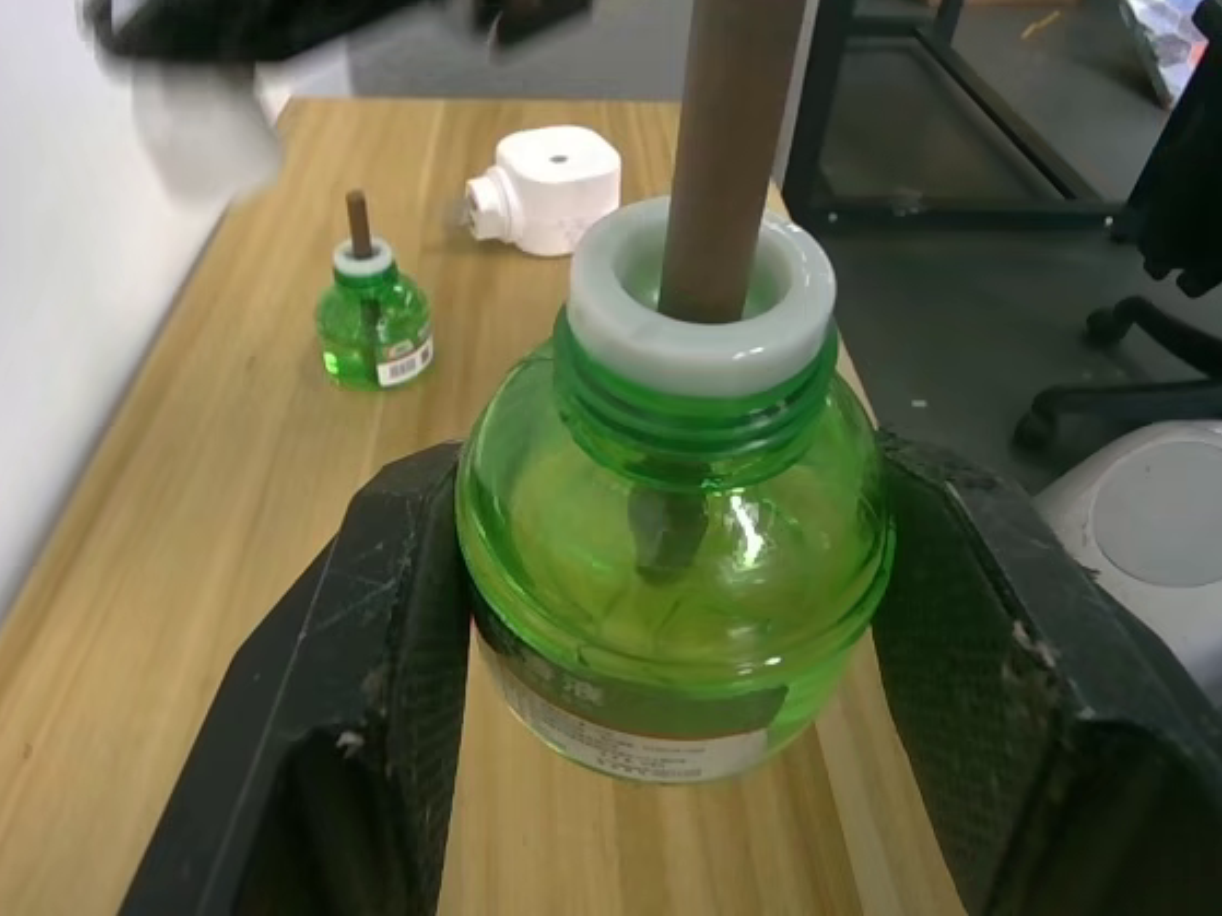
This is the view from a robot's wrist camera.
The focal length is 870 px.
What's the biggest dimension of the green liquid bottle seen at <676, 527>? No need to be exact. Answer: 55 mm
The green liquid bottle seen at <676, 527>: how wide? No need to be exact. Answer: 39 mm
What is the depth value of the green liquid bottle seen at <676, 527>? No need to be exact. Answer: 71 mm
